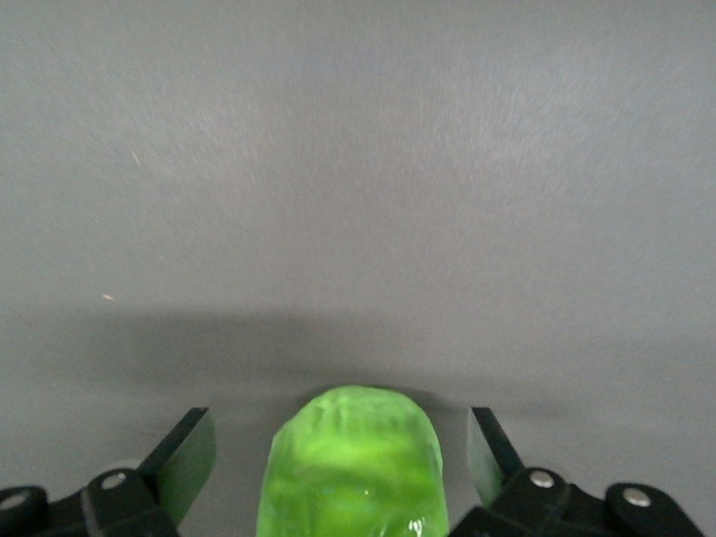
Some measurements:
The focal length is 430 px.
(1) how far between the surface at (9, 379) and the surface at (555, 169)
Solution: 25.9 centimeters.
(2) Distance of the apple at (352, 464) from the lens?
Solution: 13.1 centimeters.
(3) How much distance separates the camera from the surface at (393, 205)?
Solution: 18.6 centimeters.
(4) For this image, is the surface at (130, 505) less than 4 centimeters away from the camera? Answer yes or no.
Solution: No.
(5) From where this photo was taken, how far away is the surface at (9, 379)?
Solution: 19.4 centimeters.
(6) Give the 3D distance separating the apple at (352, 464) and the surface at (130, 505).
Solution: 6.1 centimeters.
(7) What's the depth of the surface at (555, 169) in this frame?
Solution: 18.4 centimeters.
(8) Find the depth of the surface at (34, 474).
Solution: 19.6 centimeters.
